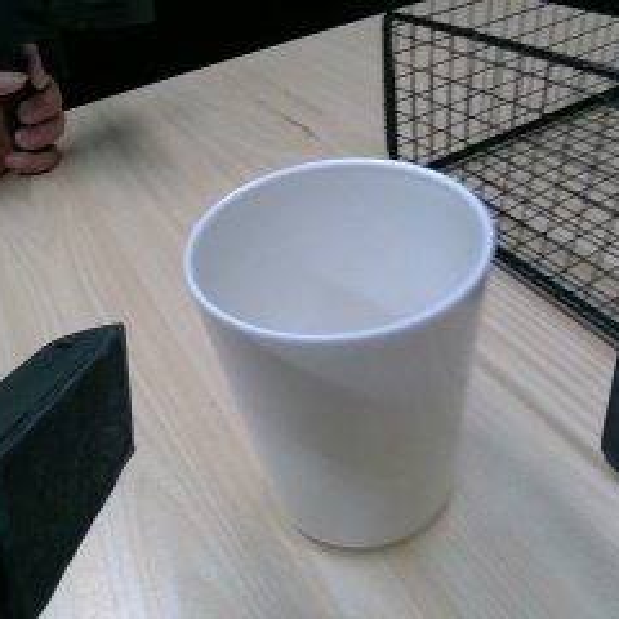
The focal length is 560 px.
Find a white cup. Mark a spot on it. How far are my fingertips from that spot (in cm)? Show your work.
Where the fingertips would meet: at (355, 341), depth ≈ 11.2 cm
White cup: at (346, 349), depth ≈ 11.1 cm
Ahead = object depth - fingertip depth = 11.1 - 11.2 = -0.1 cm
Right of the fingertips ≈ -0.2 cm
Down from the fingertips ≈ 0.1 cm
Straight-line distance = √(ahead² + right² + down²) = √((-0.1)² + (-0.2)² + 0.1²) = 0.2 cm
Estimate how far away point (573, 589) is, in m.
0.17
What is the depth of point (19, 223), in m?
0.36
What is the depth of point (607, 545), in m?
0.17
